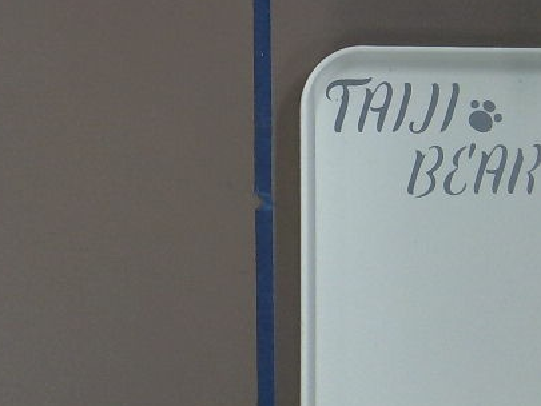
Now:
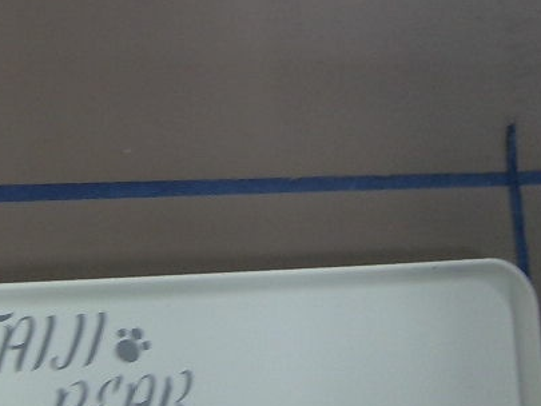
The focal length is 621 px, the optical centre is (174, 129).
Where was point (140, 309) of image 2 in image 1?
[492, 82]
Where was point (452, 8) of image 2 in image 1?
out of view
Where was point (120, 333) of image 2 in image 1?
[473, 104]
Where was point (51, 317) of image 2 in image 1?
[407, 84]
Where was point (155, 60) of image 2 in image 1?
out of view
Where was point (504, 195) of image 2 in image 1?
out of view
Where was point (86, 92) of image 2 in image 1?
out of view
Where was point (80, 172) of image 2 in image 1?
out of view
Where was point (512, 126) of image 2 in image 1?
out of view
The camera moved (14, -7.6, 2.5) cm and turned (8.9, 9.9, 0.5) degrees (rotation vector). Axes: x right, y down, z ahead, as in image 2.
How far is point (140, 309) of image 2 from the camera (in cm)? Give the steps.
Match in image 1: (492, 82)
Lens distortion: small
Without the rotation = (492, 82) rotated by (-8.9, -9.9, -0.5) degrees = (366, 177)
Parallax in x = 366 − 140 = 226 px
Pixels from centre = 366 − 174 = 192 px
Depth = (focal length × move right − pixels from centre × move ahead) ÷ parallax = (621 × 14 − 192 × 2.5) ÷ 226 = (8694 − 480) ÷ 226 = 8214 ÷ 226 = 36.3 cm
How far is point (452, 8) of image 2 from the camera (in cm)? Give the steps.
Match in image 1: out of view, so can't triangulate
Depth by eye ≈ 45.0 cm
